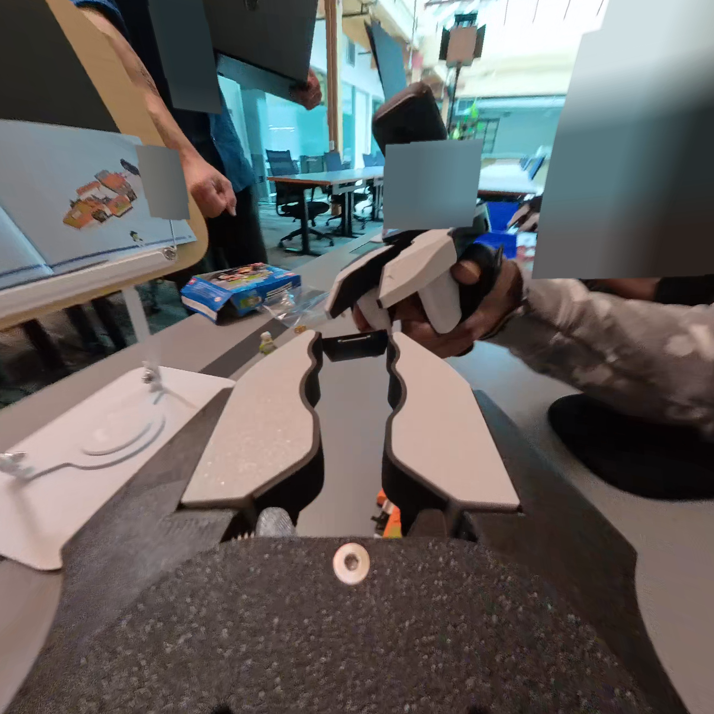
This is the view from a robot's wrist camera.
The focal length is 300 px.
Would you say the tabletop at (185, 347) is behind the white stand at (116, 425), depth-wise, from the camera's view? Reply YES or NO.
YES.
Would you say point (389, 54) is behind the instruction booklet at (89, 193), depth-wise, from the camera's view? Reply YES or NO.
YES.
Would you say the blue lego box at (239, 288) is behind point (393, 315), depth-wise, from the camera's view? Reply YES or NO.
YES.
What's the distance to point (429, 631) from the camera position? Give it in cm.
4.2 cm.
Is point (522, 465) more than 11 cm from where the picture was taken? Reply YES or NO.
NO.
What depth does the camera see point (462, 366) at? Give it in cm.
43.6 cm.
